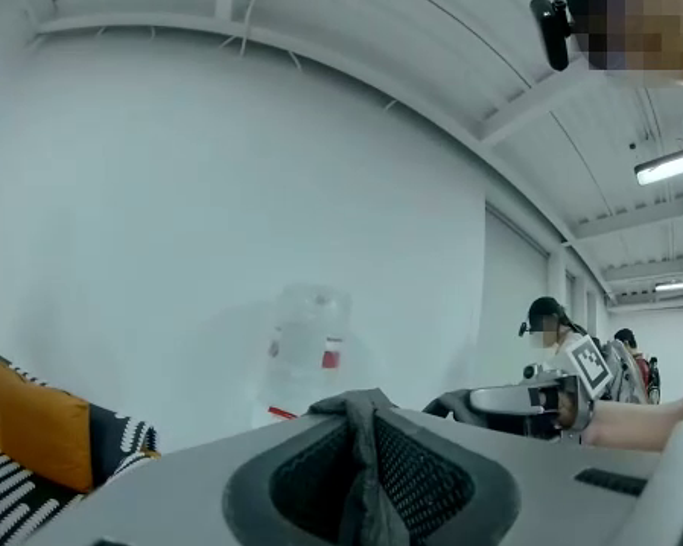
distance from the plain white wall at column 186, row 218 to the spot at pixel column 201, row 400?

77.5 cm

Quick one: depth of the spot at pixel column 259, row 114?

113.8 cm

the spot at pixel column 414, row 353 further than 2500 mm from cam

no

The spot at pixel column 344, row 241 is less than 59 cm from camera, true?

no

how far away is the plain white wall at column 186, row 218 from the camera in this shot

92.5 cm

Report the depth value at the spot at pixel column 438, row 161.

154.1 cm

